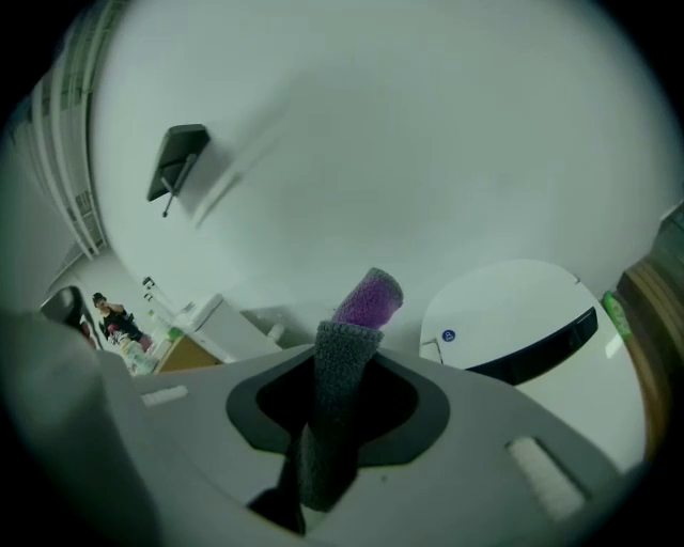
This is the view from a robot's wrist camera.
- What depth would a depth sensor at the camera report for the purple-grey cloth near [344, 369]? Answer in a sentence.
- It's about 78 millimeters away.
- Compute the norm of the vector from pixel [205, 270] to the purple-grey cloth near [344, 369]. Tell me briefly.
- About 797 millimeters, straight-line.
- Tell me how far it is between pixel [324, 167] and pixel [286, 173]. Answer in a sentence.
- I get 81 millimeters.
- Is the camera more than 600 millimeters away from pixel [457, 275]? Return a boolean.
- False
